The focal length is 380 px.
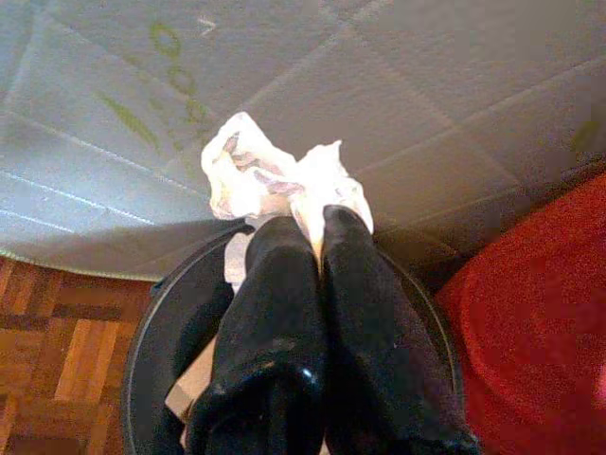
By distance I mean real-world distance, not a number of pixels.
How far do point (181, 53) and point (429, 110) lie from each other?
5.60 inches

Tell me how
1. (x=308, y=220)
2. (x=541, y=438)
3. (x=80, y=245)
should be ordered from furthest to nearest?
(x=80, y=245), (x=541, y=438), (x=308, y=220)

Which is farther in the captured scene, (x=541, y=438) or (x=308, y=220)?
(x=541, y=438)

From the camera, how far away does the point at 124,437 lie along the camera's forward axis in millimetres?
327

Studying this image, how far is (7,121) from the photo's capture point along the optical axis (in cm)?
26.2

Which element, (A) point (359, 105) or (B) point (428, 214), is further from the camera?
(B) point (428, 214)

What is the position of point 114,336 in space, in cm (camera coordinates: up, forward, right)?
(-19.2, 65.4, -32.2)

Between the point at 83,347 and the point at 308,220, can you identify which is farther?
the point at 83,347

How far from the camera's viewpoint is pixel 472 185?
0.989 feet

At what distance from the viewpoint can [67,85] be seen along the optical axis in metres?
0.224

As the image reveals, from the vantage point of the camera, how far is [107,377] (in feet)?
2.066

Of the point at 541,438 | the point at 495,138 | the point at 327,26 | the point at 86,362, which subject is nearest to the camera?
the point at 327,26

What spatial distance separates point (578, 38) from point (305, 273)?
19.1 centimetres

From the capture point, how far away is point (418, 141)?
254 millimetres

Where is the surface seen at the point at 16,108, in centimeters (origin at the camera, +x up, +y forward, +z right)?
(7.6, 24.8, -18.6)

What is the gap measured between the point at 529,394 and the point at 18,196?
1.624 ft

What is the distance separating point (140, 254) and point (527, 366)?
1.564 feet

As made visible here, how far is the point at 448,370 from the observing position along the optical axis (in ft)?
1.116

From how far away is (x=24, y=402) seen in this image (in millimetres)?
621

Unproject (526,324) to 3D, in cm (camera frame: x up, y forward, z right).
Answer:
(-6.7, 25.3, 15.0)

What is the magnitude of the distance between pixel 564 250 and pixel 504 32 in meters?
0.121

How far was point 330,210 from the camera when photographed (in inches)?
3.89

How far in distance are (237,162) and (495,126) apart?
7.84 inches
